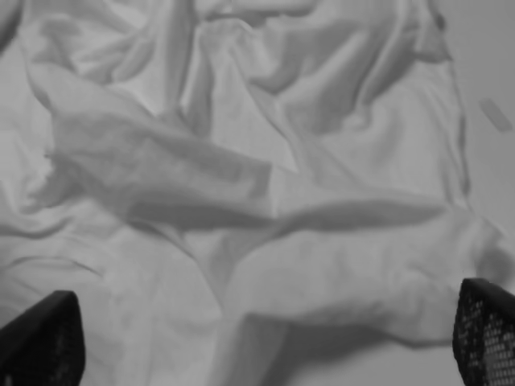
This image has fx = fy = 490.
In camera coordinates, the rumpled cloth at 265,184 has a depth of fifteen inches.
